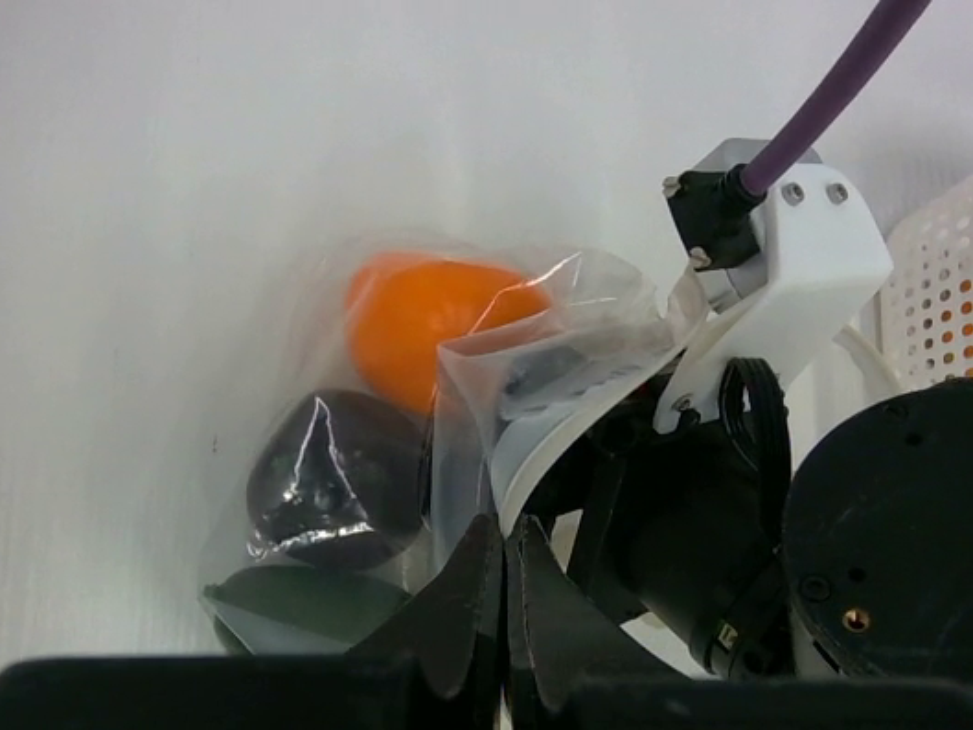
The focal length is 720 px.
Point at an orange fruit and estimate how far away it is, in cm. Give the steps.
Location: (411, 302)
Endpoints: (358, 373), (479, 265)
Apparent size = √((479 - 358)² + (373 - 265)²) = 162 px
Physical size ≈ 6.0 cm
Depth = focal length × physical size / apparent size = 720 × 6.0 / 162 = 26.7 cm
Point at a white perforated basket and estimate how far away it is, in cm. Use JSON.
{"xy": [942, 298], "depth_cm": 38.0}
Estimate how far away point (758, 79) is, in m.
0.414
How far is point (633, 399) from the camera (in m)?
0.192
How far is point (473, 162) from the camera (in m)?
0.333
